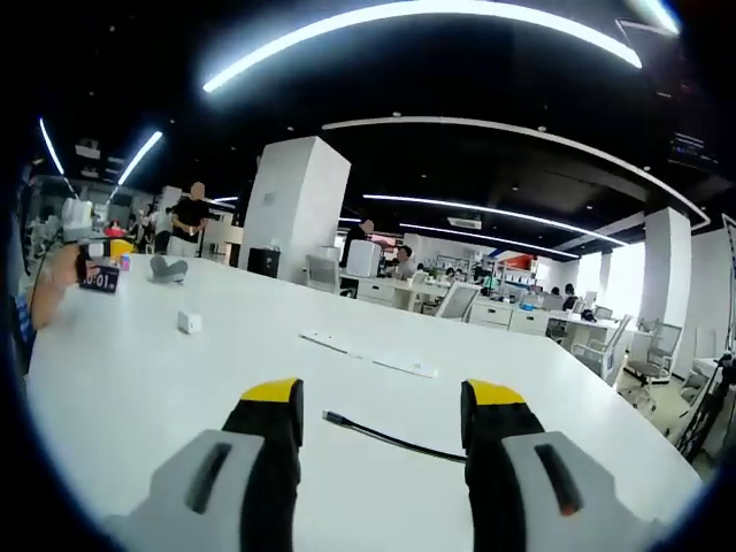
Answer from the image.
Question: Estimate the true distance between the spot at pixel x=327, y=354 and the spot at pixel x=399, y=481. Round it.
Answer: They're about 0.3 metres apart.

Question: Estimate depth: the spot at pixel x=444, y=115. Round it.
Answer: Its depth is about 2.3 metres.

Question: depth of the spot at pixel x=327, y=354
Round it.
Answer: I'd say 0.4 metres.

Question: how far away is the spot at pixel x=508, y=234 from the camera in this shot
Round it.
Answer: That's 4.8 metres.

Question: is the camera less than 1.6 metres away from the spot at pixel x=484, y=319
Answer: no

